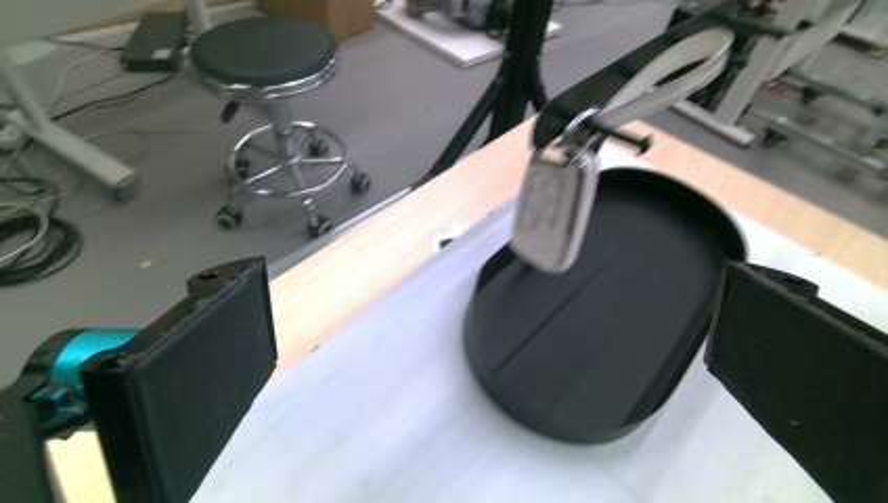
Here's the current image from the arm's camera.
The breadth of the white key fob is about 1.4 inches.
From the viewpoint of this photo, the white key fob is 8.9 inches away.
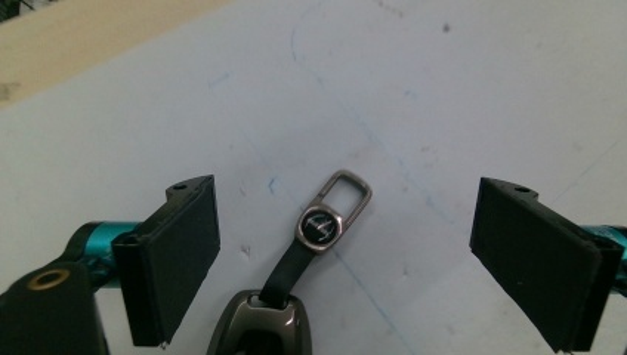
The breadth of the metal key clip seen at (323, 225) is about 0.8 inches.
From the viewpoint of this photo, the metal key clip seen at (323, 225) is 5.7 inches away.
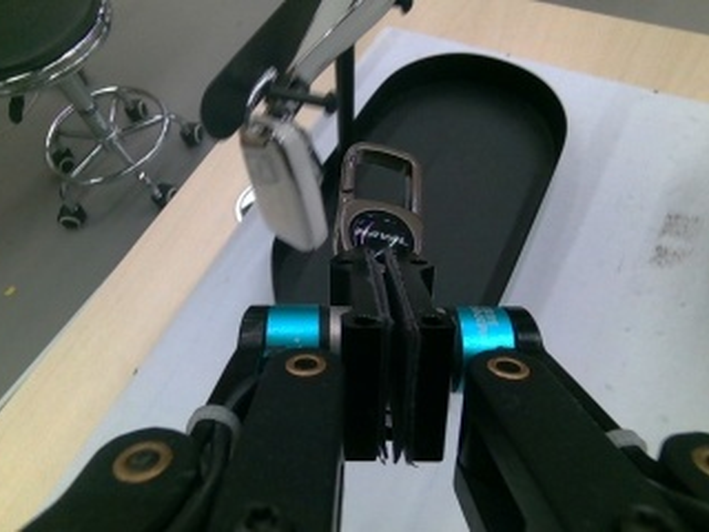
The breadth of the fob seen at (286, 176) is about 1.2 inches.
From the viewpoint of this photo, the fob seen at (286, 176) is 8.1 inches away.
